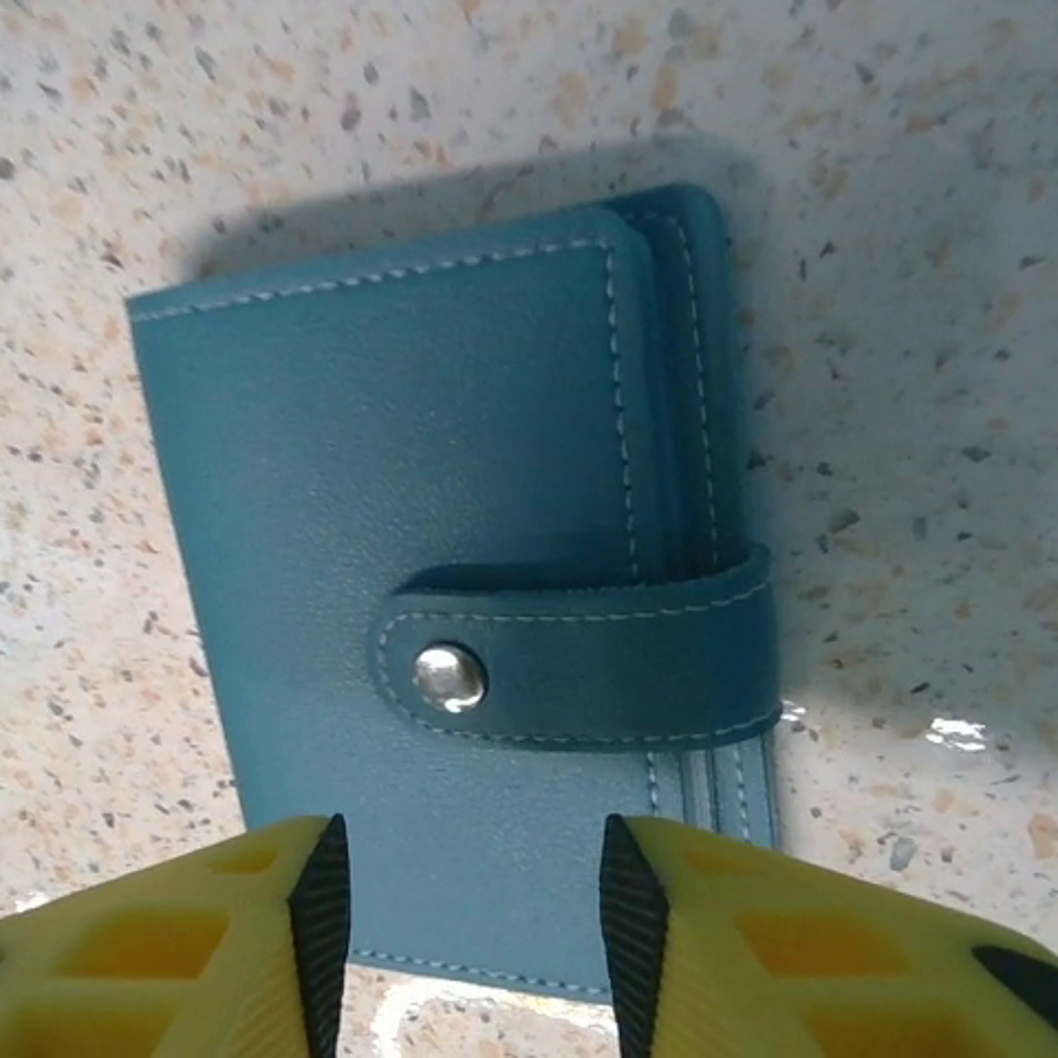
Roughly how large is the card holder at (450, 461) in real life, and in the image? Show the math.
Real size ≈ 10.1 cm
Opposite edges: (419, 242), (572, 994)
Apparent size = √((572 - 419)² + (994 - 242)²) = 767 px
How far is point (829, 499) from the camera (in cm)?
10.4
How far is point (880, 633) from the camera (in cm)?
10.7
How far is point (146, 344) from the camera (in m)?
0.12
